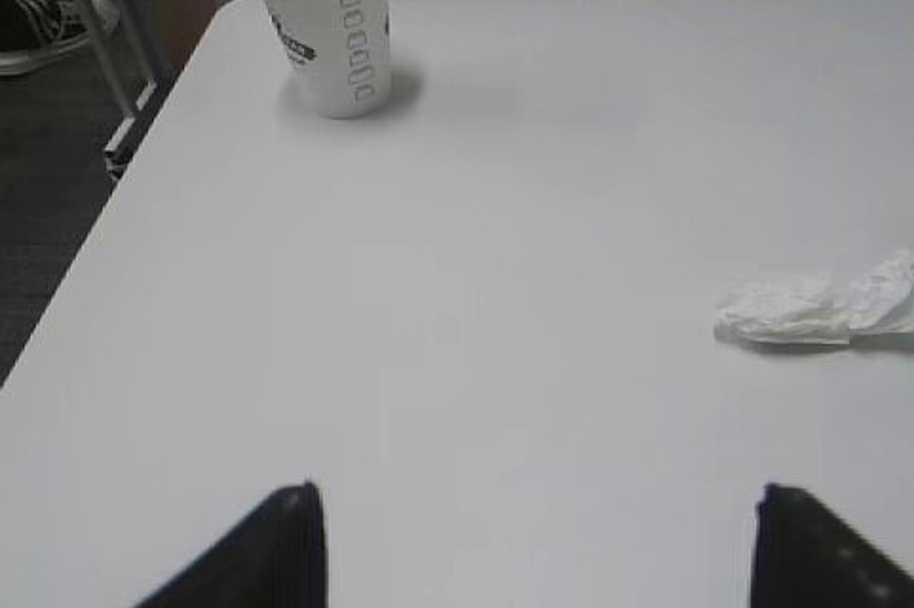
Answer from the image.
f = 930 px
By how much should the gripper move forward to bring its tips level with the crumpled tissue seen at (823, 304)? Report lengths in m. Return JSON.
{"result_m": 0.334}
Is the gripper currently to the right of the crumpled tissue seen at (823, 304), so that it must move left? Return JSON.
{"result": false}
